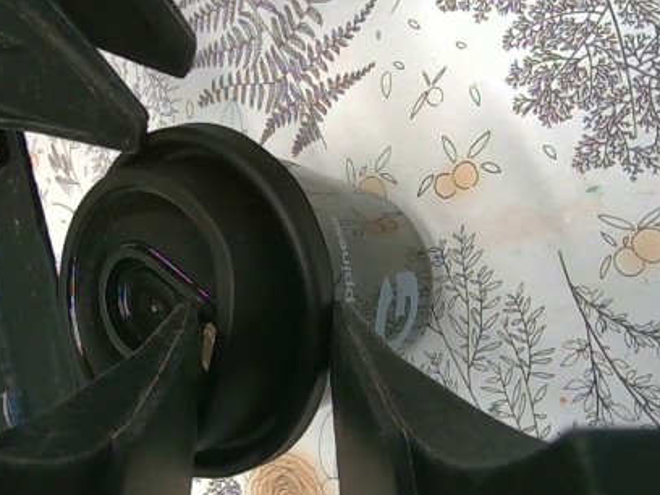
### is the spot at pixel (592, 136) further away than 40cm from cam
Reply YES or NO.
NO.

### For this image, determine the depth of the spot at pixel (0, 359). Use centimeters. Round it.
38

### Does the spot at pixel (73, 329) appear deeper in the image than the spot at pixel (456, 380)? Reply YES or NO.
NO.

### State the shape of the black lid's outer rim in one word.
Round

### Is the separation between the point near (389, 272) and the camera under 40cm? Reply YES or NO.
YES.

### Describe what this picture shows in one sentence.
Black gripper fingers are at a clear plastic cup with a round black lid, which is on a white surface printed with line-drawn ferns, leafy branches and orange fruit.

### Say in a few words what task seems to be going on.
Gripping a lidded cup

